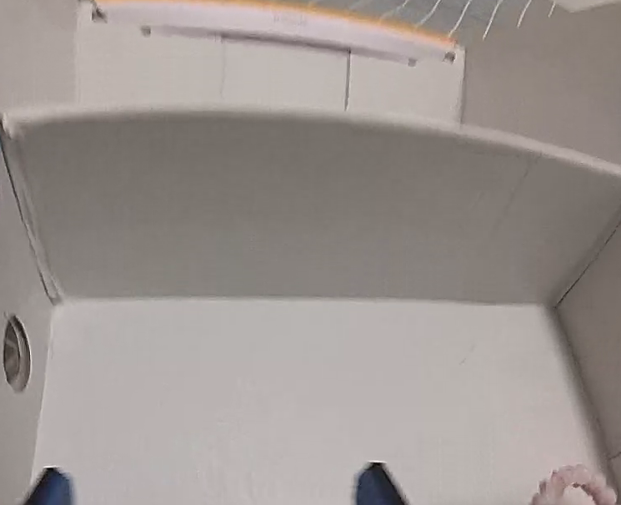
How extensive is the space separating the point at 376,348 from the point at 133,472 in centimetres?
14.2

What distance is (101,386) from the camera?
0.225 m

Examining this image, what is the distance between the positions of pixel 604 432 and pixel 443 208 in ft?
0.567

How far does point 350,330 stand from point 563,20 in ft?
0.918

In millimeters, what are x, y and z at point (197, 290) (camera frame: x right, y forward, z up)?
(-59, 266, -19)

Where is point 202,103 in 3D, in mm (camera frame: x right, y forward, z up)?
(-39, 190, 58)

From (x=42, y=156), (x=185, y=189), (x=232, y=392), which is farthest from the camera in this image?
(x=232, y=392)

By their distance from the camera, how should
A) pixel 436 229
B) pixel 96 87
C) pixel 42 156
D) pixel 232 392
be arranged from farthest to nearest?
pixel 96 87, pixel 436 229, pixel 232 392, pixel 42 156

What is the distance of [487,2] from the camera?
2.894ft

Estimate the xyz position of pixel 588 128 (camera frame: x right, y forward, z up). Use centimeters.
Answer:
(18.7, 30.2, 8.9)

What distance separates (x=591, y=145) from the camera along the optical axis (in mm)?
298

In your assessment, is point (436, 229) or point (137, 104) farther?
point (436, 229)

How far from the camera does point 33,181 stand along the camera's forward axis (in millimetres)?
190

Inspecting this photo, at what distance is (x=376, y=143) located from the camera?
0.707ft

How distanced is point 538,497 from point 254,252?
0.198 meters

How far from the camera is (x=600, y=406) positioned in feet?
0.908

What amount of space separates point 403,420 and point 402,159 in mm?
127

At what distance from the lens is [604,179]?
0.249 m

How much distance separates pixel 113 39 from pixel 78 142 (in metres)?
0.235

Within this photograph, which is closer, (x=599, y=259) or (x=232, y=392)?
(x=232, y=392)

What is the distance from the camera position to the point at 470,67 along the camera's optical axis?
44.9cm

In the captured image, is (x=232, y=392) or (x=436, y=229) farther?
(x=436, y=229)

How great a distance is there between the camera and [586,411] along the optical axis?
279 mm
